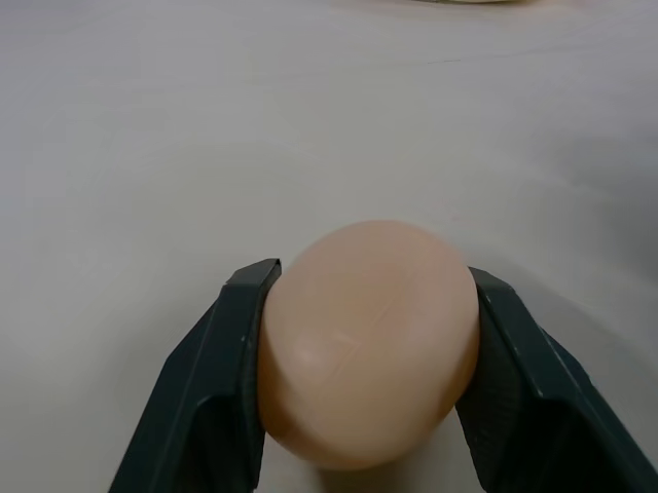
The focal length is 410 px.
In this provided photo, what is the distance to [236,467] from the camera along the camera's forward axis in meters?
0.06

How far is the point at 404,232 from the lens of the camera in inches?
3.17

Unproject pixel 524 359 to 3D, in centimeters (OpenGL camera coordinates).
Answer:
(3.0, -1.7, -6.1)

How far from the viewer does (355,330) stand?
0.07 meters

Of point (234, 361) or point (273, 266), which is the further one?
point (273, 266)

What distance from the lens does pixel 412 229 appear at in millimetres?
82

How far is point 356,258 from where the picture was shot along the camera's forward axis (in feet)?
0.24

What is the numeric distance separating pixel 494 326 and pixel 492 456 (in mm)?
21

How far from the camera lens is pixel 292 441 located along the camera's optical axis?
0.07m

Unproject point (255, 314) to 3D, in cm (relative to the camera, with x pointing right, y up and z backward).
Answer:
(-1.3, -1.2, -7.0)

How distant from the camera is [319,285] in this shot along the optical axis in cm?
7.2

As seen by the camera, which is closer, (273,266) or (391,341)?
(391,341)

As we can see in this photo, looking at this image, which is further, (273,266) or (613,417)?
(273,266)

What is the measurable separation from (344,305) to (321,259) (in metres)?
0.01

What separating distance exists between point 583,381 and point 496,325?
0.01 metres

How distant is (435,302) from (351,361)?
0.058ft

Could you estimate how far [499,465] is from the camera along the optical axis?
6.3 cm

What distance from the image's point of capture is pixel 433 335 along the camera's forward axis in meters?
0.07

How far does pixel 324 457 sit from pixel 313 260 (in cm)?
3.4

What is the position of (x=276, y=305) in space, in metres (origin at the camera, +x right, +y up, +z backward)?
(-0.009, -0.010, -0.072)
